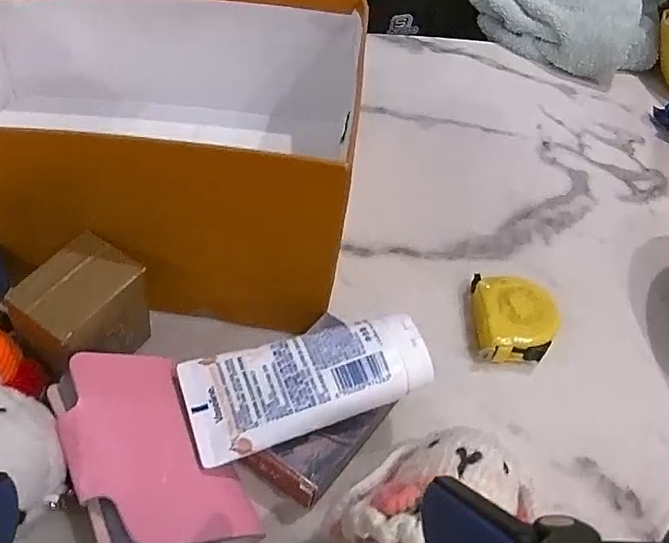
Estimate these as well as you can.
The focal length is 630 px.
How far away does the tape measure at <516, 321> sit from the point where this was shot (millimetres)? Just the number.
355
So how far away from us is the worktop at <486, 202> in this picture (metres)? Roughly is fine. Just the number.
0.46
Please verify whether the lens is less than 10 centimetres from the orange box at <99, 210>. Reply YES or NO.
NO
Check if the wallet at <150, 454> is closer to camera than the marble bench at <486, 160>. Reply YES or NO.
YES
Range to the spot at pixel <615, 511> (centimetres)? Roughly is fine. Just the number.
30
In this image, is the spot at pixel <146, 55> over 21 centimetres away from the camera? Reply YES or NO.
YES
